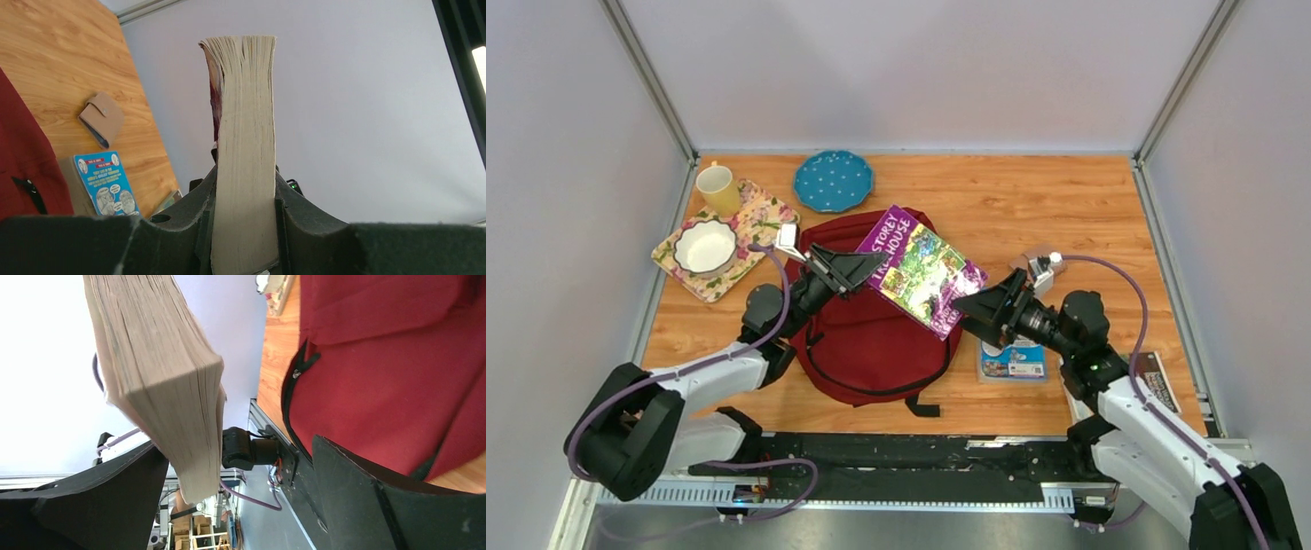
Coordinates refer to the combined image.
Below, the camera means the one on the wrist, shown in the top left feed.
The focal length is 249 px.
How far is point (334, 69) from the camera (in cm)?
76.4
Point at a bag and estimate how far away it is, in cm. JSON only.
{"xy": [17, 160], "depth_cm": 26.5}
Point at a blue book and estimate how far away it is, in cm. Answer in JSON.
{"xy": [106, 183], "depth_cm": 39.0}
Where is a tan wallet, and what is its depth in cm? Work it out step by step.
Pixel: (102, 117)
Edges: (88, 99), (117, 134)
Size in the image = √((117 − 88)² + (134 − 99)²) = 45 px
Physical size ≈ 8.1 cm
Distance = focal length × physical size ÷ size in the image = 249 × 8.1 ÷ 45 = 44.8 cm
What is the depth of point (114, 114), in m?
0.50
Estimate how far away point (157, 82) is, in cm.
78.6
